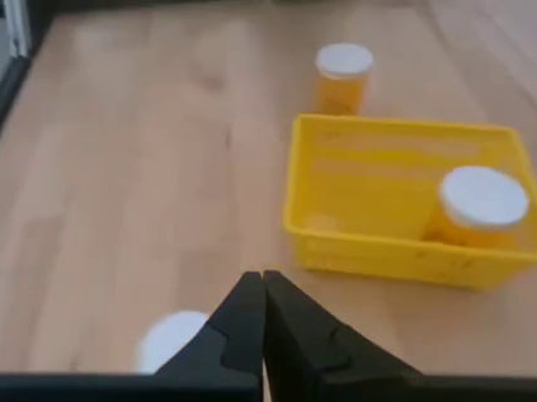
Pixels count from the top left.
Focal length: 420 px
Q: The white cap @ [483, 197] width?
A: 0.048 meters
